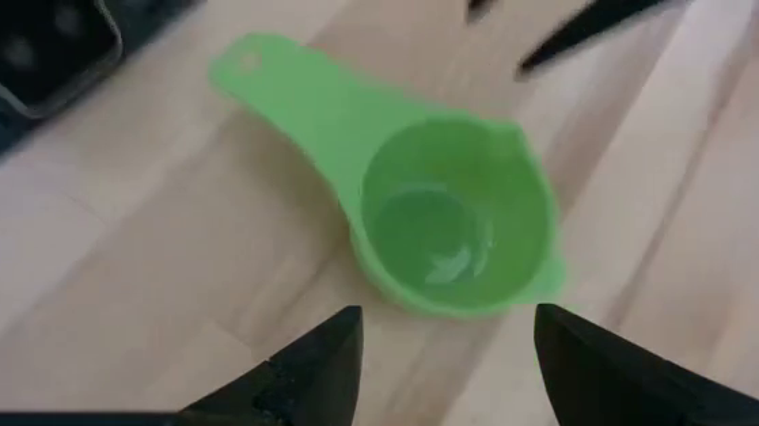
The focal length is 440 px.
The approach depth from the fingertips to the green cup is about 8.4 cm.
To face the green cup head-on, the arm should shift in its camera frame up.
